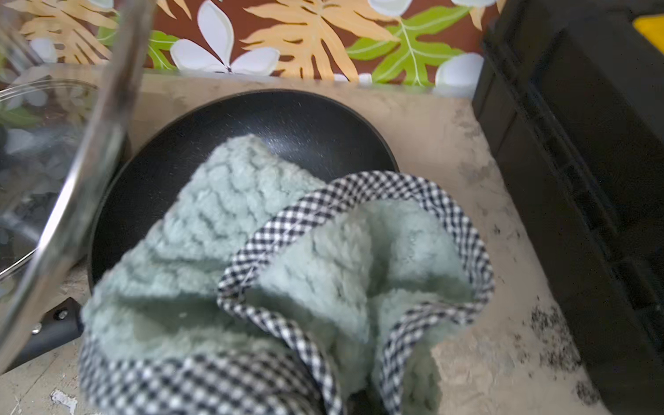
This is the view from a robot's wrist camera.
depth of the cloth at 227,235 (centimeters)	8
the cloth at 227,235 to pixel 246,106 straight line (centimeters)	34
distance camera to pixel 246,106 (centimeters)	39
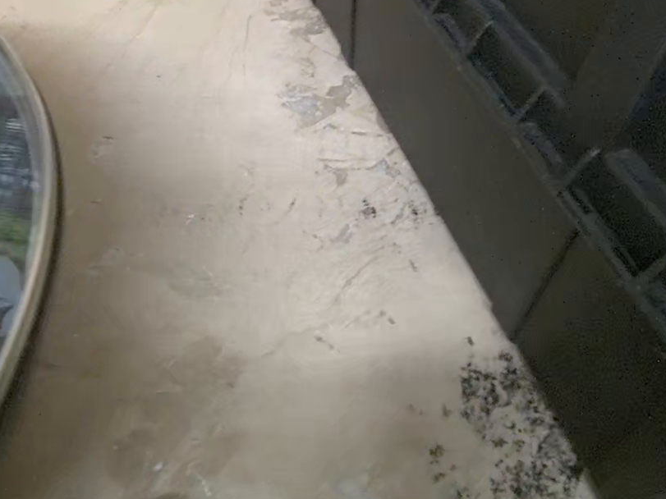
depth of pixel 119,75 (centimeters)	32
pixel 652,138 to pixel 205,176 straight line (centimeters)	21
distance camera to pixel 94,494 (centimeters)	20
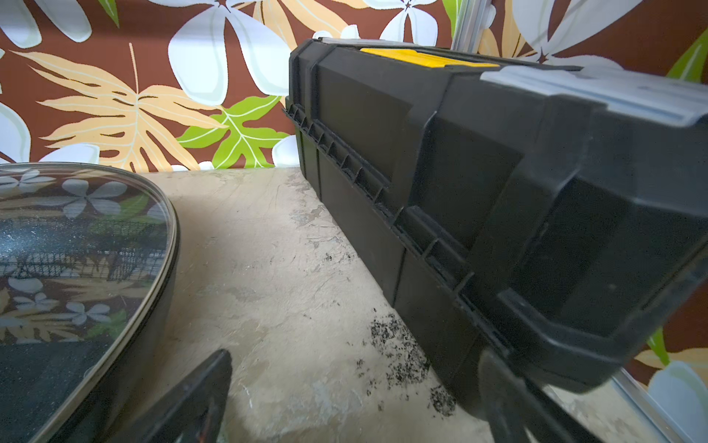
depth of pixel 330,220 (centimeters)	34
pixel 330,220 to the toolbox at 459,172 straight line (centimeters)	23
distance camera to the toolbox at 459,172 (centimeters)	13
